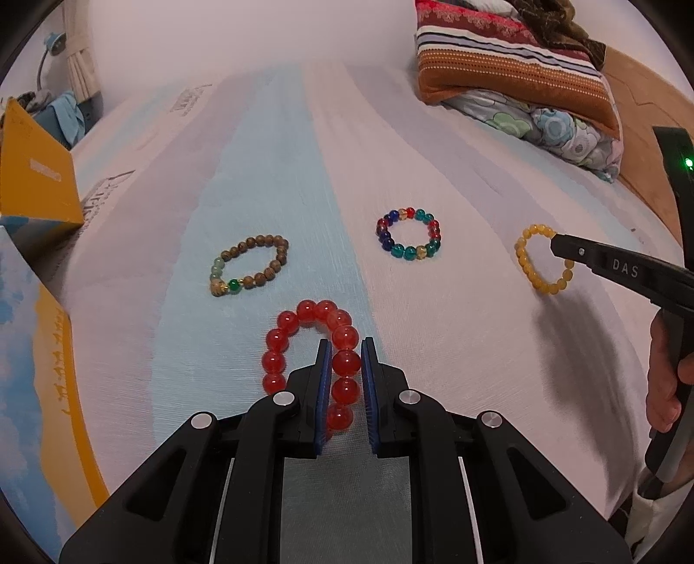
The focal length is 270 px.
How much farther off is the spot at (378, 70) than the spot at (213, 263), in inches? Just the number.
22.3
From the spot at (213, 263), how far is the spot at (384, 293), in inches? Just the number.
5.1
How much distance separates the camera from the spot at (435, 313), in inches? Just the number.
6.9
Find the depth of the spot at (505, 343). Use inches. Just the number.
6.3
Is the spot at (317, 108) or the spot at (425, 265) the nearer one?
spot at (425, 265)
